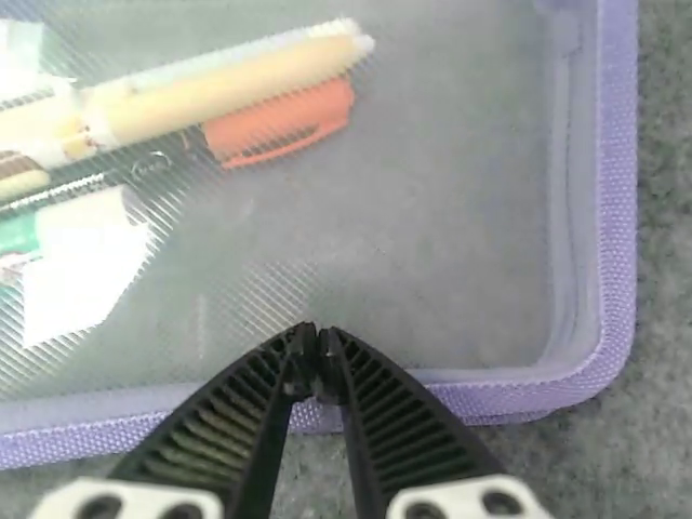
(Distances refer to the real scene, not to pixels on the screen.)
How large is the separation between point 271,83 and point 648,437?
5.76 inches

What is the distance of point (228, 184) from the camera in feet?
0.460

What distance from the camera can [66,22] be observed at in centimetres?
14.3

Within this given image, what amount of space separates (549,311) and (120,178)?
0.420 ft

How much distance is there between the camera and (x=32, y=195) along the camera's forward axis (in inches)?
5.44

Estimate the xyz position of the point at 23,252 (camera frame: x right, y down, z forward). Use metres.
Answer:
(-0.093, -0.002, 0.136)

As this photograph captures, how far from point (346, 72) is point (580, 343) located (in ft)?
0.334

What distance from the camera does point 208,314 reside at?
13.7 centimetres

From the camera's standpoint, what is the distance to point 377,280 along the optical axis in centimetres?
13.9

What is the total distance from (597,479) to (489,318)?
5.3 cm

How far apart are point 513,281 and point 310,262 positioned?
5.8cm

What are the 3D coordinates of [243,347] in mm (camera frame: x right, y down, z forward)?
(-31, 24, 137)

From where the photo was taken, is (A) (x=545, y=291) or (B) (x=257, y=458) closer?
(B) (x=257, y=458)

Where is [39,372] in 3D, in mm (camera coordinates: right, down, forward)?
(-87, 31, 133)

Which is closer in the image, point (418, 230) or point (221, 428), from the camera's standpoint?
point (221, 428)

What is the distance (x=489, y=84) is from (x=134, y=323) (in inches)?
4.86

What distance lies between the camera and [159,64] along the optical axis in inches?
5.51

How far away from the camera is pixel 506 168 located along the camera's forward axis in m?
0.143

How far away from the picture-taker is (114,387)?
0.134 metres

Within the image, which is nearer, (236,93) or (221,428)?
(221,428)

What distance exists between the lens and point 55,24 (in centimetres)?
14.3
